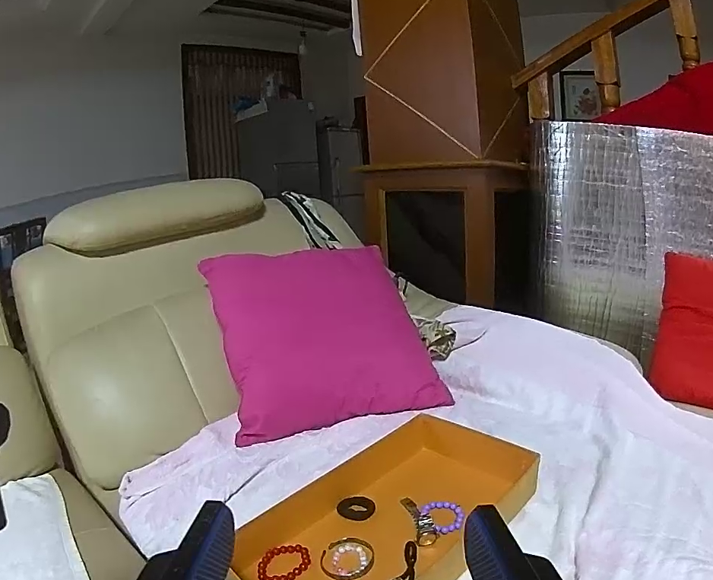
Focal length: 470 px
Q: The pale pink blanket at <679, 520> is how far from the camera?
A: 44.3 cm
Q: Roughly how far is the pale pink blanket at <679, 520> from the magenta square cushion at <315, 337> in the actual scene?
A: 65.1 cm
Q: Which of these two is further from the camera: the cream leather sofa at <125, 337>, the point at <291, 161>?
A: the point at <291, 161>
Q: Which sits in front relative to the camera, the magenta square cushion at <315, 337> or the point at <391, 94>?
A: the magenta square cushion at <315, 337>
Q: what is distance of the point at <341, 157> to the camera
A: 520.9 cm
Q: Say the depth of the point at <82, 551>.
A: 48.2 cm
